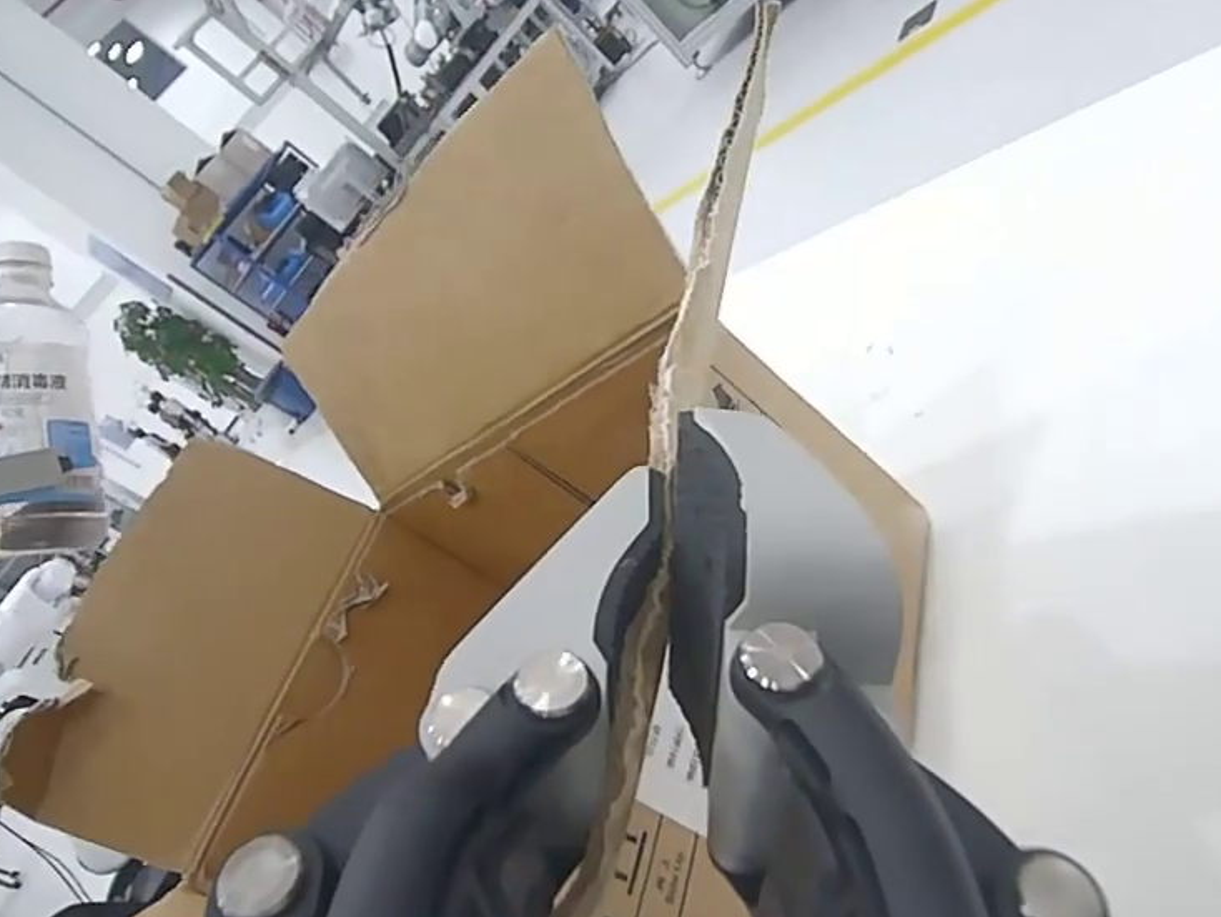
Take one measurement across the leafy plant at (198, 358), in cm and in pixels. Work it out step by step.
True span ≈ 116.7 cm
Edge pixels: (119, 314), (256, 390)
Apparent span = √((256 − 119)² + (390 − 314)²) = 157 px
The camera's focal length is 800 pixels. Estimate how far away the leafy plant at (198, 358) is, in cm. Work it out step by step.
Depth = focal length × true span / apparent span = 800 × 116.7 / 157 = 594.6 cm
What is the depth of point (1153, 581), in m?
0.282
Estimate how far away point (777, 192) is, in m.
2.298
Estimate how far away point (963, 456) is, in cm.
38.4
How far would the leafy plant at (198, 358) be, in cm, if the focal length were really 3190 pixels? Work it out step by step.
Depth = focal length × true span / apparent span = 3190 × 116.7 / 157 = 2371.2 cm
